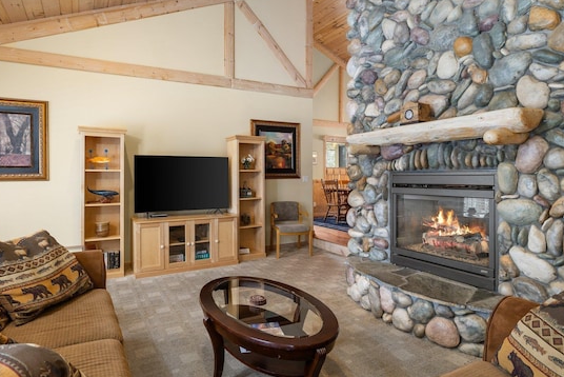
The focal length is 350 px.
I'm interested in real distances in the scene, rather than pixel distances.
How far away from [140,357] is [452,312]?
2.19 meters

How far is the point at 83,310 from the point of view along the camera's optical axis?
6.57 feet

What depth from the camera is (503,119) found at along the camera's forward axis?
2.25 metres

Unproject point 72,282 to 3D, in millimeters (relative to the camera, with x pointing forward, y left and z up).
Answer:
(2140, 1312, -588)

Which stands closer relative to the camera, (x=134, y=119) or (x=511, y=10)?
(x=511, y=10)

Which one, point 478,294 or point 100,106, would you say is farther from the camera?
point 100,106

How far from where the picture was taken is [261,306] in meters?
2.23

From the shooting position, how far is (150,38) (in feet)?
14.9

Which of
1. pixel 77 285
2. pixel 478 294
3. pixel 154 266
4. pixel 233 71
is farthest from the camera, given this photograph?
pixel 233 71

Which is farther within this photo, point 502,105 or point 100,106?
point 100,106

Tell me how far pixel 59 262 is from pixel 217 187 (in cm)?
277

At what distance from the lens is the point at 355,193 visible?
12.6ft

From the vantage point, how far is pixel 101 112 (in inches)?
168

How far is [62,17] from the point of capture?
400 cm

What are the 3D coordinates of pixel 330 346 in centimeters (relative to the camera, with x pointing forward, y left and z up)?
(172, -24, -77)

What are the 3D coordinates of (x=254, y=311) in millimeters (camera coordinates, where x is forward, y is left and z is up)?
(2169, 175, -760)

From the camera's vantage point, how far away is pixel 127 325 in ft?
9.26

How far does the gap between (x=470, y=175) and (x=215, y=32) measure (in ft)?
13.0

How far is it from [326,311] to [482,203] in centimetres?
162

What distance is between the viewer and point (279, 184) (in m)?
5.72

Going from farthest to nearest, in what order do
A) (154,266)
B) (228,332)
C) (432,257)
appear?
1. (154,266)
2. (432,257)
3. (228,332)

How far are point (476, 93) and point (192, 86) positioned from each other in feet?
11.7

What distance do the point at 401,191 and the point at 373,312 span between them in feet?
3.73
